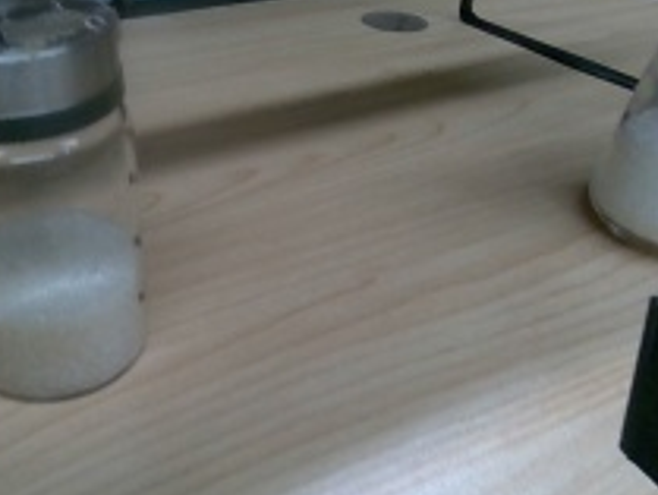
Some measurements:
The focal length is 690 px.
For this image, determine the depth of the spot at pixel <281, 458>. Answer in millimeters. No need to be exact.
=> 160 mm
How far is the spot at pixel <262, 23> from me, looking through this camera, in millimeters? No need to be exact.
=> 427 mm
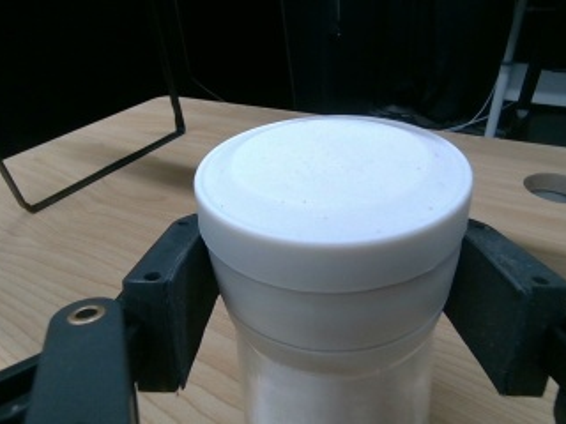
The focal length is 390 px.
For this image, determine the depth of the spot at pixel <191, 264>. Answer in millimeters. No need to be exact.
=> 78 mm
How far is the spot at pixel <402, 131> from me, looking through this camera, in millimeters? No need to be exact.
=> 91 mm
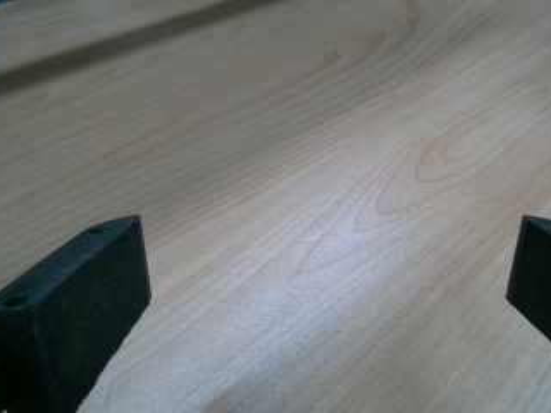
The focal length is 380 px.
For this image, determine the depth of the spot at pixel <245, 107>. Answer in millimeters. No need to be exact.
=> 212 mm
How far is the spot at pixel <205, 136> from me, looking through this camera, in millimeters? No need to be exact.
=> 194 mm
